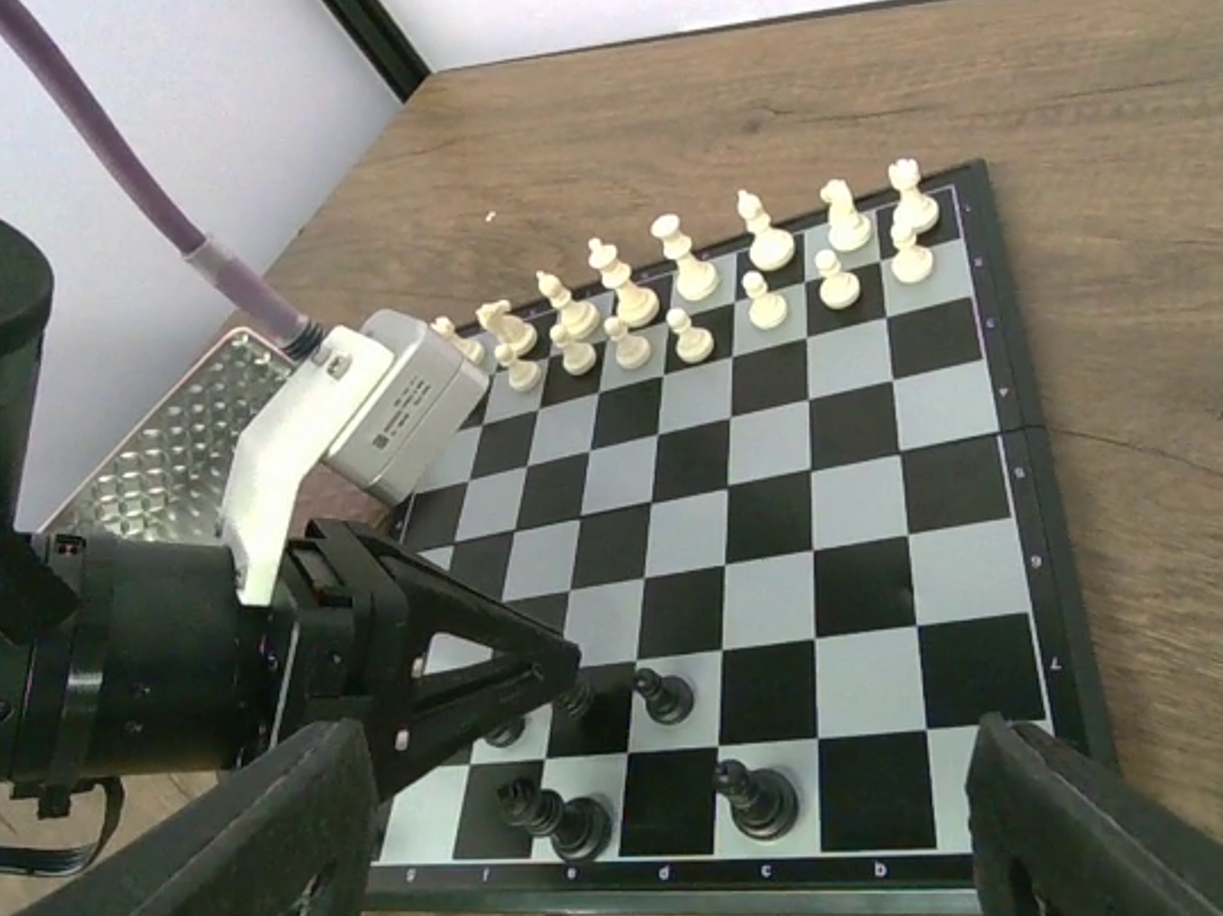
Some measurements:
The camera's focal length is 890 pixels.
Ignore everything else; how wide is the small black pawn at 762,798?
around 18 mm
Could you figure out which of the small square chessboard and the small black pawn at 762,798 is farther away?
the small square chessboard
